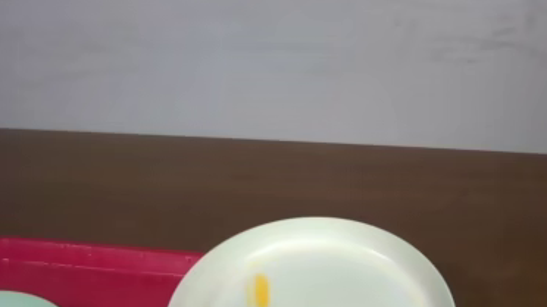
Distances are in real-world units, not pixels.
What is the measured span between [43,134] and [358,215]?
473 mm

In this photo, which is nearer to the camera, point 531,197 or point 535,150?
point 531,197

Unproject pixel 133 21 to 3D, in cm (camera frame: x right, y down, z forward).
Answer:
(-16.9, -16.0, 62.0)

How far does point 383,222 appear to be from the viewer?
17.59 inches

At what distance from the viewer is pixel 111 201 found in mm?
512

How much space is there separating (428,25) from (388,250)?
30.1 centimetres

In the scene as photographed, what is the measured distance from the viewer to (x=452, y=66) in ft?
1.803

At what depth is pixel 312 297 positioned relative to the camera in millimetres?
335

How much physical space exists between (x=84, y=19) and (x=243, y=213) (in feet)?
1.118

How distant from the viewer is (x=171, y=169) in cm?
57.5

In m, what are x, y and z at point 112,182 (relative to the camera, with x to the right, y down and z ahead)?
(-0.179, 0.034, 0.554)

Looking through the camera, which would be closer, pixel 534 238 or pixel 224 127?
pixel 534 238

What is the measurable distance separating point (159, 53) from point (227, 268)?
36.1 cm

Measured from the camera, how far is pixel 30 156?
63.1 centimetres

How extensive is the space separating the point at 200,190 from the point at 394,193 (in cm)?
20.9

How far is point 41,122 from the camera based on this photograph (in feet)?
2.339

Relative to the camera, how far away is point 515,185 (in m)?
0.500

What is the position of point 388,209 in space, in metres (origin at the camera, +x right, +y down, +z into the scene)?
(0.117, 0.056, 0.469)

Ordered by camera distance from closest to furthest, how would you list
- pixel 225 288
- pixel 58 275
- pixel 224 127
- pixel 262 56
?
pixel 225 288, pixel 58 275, pixel 262 56, pixel 224 127

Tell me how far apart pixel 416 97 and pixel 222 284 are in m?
0.351

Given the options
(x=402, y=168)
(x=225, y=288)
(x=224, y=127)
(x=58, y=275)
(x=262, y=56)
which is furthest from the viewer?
(x=224, y=127)

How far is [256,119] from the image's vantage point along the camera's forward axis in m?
0.634

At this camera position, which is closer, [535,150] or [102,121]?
[535,150]
